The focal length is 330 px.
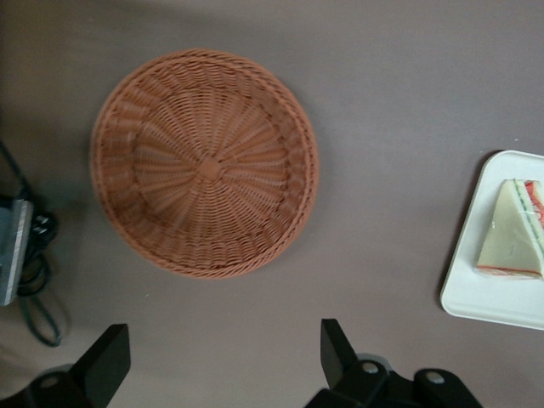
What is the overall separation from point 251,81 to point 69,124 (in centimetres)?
26.9

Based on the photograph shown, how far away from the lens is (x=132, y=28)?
1.415ft

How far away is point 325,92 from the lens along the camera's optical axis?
45.1 cm

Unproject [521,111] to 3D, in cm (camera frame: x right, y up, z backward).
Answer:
(34.5, 13.5, -45.7)

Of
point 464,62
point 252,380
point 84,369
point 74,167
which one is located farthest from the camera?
point 252,380

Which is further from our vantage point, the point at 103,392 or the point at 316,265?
the point at 316,265

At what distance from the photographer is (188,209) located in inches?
18.80

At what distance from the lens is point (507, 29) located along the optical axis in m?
0.43

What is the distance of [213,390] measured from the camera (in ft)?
1.86

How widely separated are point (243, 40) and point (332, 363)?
1.392 feet

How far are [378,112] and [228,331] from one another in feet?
1.34

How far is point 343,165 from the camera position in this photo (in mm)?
475

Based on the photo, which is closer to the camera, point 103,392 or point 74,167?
point 103,392

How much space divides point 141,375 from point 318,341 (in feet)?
1.01

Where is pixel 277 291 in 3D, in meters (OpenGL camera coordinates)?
(0.005, -0.131, -0.522)

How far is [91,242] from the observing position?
503 mm

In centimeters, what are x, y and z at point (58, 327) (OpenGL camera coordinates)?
(-35.5, -19.6, -53.8)

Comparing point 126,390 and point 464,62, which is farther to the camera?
point 126,390

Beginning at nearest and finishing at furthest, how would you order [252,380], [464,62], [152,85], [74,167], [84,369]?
1. [84,369]
2. [152,85]
3. [464,62]
4. [74,167]
5. [252,380]

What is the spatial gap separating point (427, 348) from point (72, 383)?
57.7 cm

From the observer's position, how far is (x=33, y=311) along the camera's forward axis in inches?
20.84

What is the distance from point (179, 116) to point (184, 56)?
8.3 cm

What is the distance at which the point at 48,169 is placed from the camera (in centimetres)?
47.6
